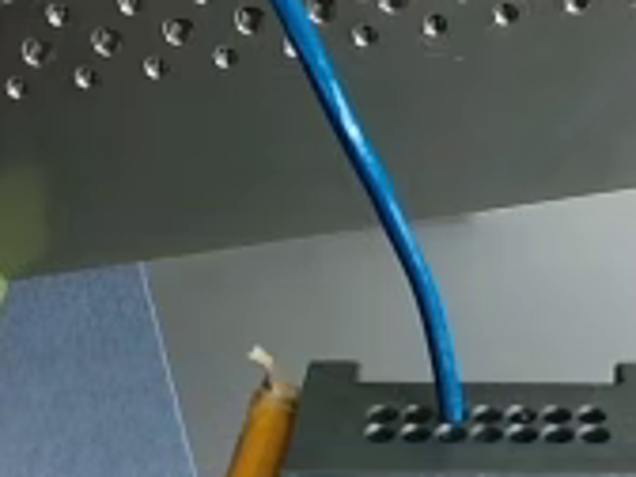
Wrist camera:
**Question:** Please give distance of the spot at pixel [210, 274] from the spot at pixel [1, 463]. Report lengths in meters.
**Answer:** About 0.132 meters.

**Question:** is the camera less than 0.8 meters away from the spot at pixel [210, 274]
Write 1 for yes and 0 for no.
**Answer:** 1

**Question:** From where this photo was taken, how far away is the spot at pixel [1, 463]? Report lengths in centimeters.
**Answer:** About 55.5 centimeters.

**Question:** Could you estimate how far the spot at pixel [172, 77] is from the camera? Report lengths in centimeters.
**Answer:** About 33.6 centimeters.

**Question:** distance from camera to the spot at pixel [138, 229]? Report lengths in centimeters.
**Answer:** About 37.2 centimeters.

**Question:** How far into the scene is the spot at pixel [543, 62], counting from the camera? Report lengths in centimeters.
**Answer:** About 32.5 centimeters.

